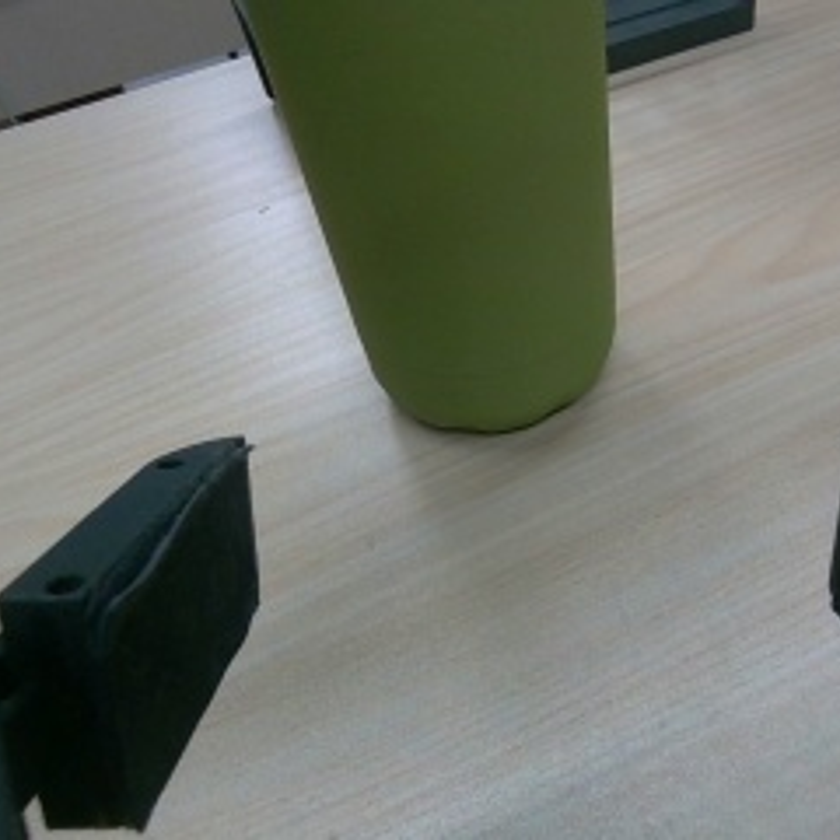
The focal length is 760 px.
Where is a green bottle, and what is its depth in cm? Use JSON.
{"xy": [439, 92], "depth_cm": 14.1}
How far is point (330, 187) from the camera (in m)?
0.163
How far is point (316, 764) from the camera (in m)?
0.147
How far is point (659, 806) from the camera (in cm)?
13.3
